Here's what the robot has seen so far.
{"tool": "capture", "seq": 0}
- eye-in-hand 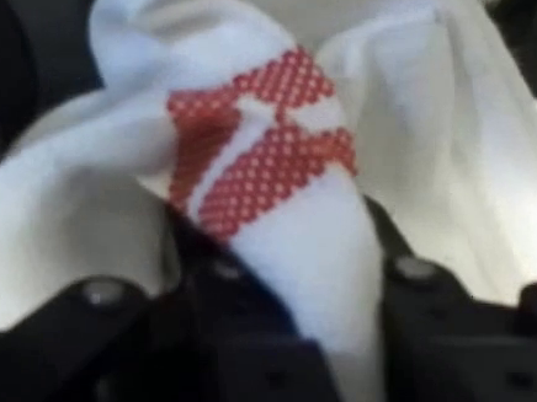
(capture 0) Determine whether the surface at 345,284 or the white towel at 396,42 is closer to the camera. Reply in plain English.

Depth-wise, of the surface at 345,284 and the white towel at 396,42, the nearer is the surface at 345,284.

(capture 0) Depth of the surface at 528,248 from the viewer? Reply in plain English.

The z-distance from the camera to the surface at 528,248 is 6.7 in.

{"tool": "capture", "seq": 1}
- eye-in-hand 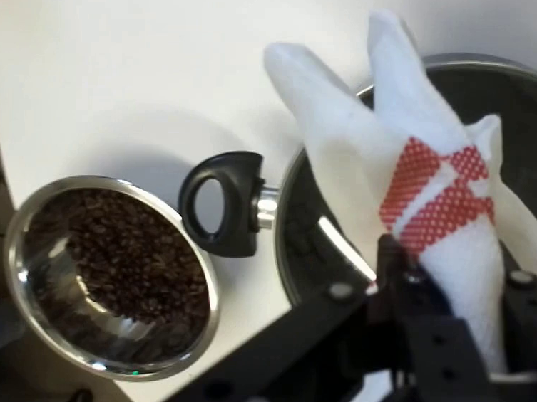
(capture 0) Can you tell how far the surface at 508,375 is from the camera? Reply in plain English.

The estimated depth of the surface at 508,375 from the camera is 4.2 in.

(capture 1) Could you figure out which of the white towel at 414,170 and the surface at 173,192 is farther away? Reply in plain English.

In terms of distance to the camera, between the white towel at 414,170 and the surface at 173,192 the larger belongs to the surface at 173,192.

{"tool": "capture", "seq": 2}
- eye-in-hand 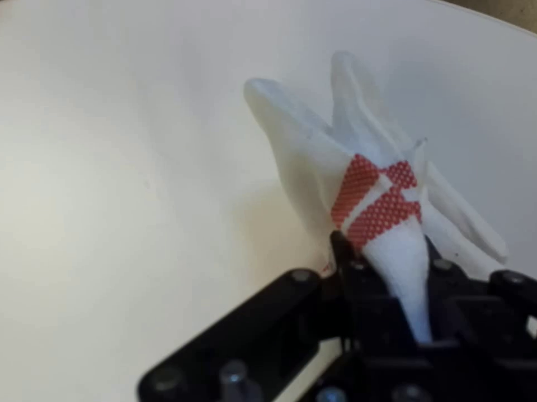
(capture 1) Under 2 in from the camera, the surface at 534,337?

Nope

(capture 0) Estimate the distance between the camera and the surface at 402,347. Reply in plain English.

Along the camera's viewing axis, the surface at 402,347 is 4.8 in out.

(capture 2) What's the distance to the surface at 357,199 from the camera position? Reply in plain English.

The estimated depth of the surface at 357,199 from the camera is 5.5 in.

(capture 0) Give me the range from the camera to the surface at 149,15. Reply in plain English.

The surface at 149,15 lies at roughly 5.7 in from the camera.

